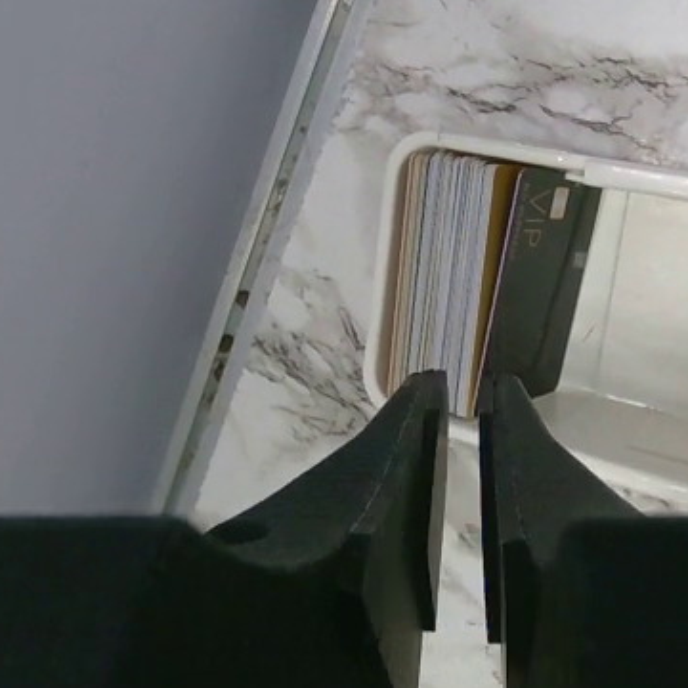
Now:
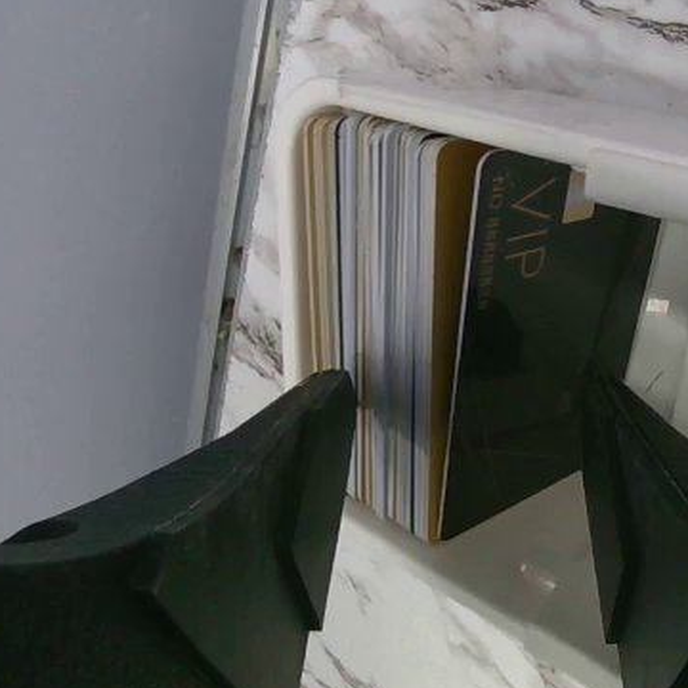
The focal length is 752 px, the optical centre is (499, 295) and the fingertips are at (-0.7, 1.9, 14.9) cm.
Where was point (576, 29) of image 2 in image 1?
[540, 124]
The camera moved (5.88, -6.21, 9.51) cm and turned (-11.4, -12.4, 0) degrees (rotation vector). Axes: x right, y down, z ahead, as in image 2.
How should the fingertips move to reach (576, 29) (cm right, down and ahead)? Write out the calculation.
Match in image 1: (540, 124)
Lens distortion: small
With the camera's turn undone = (540, 124) rotated by (11.4, 12.4, 0) degrees = (717, -54)
Parallax in x = 717 − 576 = 141 px
Pixels from centre = 717 − 499 = 218 px
Depth = (focal length × move right − pixels from centre × move ahead) ÷ parallax = (752 × 5.88 − 218 × 9.51) ÷ 141 = (4421.76 − 2073.18) ÷ 141 = 2348.58 ÷ 141 = 16.7 cm
Right of the camera = (x − centre x) × depth ÷ focal length = (576 − 499) × 16.7 ÷ 752 = 1.7 cm
Down from the camera = (y − centre y) × depth ÷ focal length = (29 − 295) × 16.7 ÷ 752 = -5.9 cm
Offset = (right, down, depth) − fingertips = (1.7, -5.9, 16.7) − (-0.7, 1.9, 14.9) = (2.4, -7.8, 1.8) cm
Between the fingers? no
